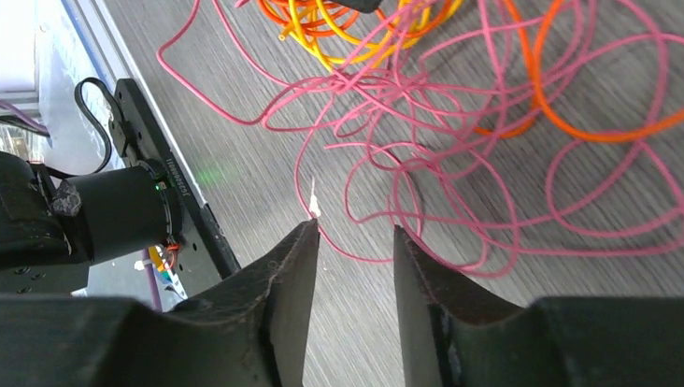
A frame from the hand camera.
Query: What's the z-distance of the spot at (x=509, y=4) from the camera in inches? Leave out the unit.
Result: 4.7
Query: Which is the closer of the two, the spot at (x=566, y=288) or the spot at (x=443, y=292)?
Result: spot at (x=443, y=292)
Query: Report the depth value at the spot at (x=431, y=109). [inches] Leave out the unit.
Result: 5.8
Query: depth of the spot at (x=416, y=190)
[inches] Leave out the unit.
Result: 6.4
Query: Taking depth into account, what's the distance between the spot at (x=509, y=4) and the spot at (x=443, y=292) in inches? Leave out the unit.
Result: 3.6
